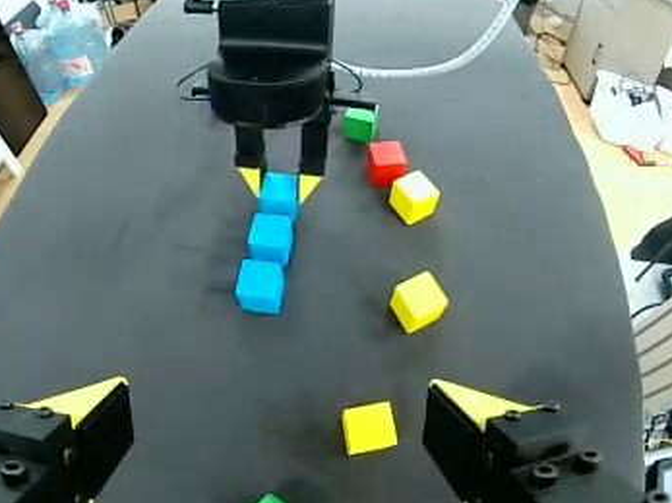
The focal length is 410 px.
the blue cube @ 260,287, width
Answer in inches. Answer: 1.4 inches
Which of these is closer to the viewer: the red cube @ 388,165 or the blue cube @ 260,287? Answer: The blue cube
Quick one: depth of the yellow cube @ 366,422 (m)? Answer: 0.239 meters
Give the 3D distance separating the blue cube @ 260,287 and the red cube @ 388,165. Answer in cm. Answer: 16.2 centimeters
